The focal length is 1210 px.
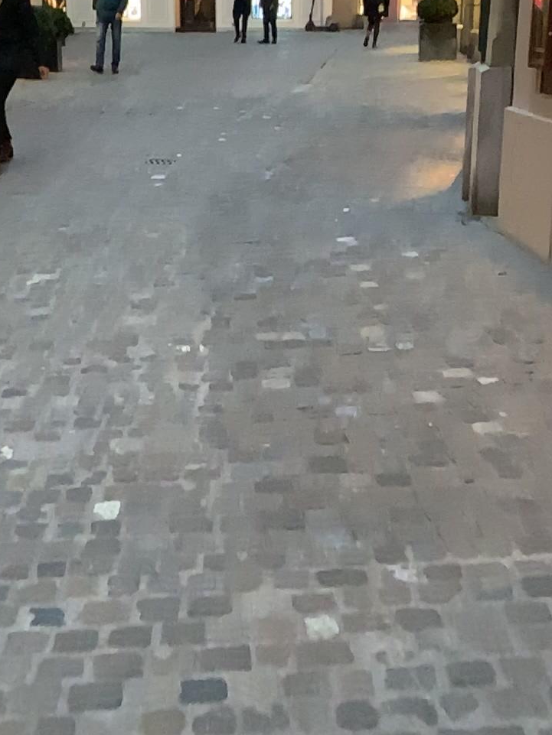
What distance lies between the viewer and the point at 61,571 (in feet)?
8.96

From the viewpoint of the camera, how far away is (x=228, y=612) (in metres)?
2.55

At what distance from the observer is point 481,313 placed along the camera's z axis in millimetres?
4639

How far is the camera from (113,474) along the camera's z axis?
3264mm

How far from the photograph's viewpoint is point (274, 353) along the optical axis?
4.26m

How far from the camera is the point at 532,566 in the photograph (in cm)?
273

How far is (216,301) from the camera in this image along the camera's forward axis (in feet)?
16.0

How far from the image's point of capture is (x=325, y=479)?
322 cm

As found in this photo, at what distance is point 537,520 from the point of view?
2.96m
